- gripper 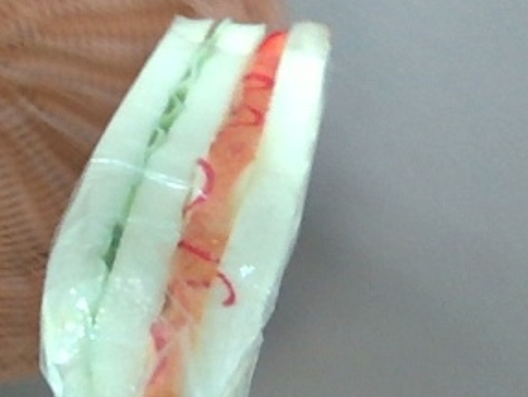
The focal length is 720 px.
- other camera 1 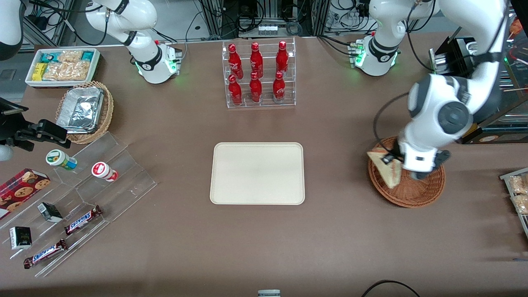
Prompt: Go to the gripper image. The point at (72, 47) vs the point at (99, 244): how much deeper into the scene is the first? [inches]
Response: by 7.1 inches

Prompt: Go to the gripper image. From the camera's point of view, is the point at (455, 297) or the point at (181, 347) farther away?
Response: The point at (455, 297) sits farther back.

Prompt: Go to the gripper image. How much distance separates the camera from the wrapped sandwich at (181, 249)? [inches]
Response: Somewhere near 5.7 inches.

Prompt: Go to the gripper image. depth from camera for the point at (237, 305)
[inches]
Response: The point at (237, 305) sits about 5.7 inches away.

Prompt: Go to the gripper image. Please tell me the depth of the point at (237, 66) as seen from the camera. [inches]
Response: It's 6.9 inches away.

